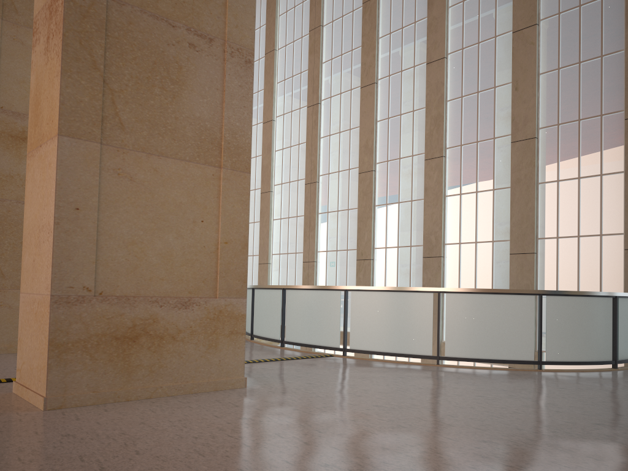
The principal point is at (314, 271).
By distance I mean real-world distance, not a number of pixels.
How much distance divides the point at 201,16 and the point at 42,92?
2.66 meters

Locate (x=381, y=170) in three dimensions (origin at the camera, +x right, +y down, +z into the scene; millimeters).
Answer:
(2645, -3937, 21178)

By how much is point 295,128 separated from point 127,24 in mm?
17988

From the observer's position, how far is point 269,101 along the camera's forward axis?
2670 centimetres

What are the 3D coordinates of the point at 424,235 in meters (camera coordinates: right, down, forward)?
(3.92, -1.28, 19.33)

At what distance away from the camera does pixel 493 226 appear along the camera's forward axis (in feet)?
57.2

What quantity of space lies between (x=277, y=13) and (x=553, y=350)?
21833 millimetres

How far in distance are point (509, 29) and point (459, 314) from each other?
34.7ft

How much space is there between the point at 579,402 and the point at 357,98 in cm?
1685

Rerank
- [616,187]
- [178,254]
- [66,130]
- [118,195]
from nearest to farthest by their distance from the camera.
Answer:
[66,130], [118,195], [178,254], [616,187]

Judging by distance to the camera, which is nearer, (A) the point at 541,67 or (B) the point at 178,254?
(B) the point at 178,254

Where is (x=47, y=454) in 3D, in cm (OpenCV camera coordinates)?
(-248, 171, 505)

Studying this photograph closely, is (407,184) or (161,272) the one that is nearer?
(161,272)

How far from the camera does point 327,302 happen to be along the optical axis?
45.9 feet

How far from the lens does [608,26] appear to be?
49.6 feet

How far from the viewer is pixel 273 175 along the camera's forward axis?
26423 millimetres

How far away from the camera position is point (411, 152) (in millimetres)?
20133

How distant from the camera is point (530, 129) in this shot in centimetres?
1655

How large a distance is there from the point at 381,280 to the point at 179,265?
13595mm

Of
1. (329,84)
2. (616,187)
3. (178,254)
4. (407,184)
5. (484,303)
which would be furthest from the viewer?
(329,84)

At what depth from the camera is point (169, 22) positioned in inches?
319

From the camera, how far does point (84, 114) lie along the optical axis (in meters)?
7.23

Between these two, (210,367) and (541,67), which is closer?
(210,367)
